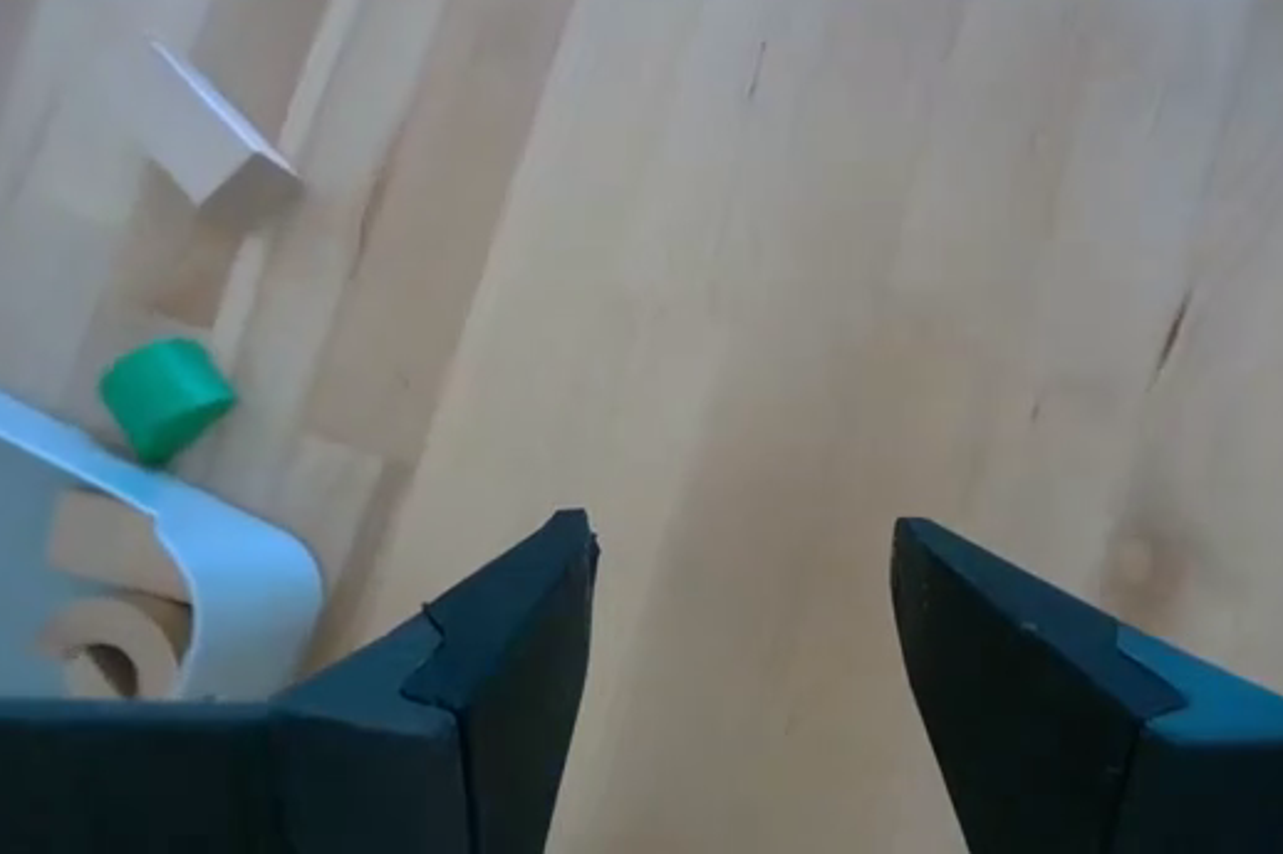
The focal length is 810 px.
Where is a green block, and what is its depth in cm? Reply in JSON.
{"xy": [164, 392], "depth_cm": 28.0}
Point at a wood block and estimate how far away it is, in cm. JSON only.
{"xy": [204, 144], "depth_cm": 27.7}
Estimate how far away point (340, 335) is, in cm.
29.5
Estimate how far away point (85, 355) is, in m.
0.301
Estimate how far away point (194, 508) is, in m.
0.260
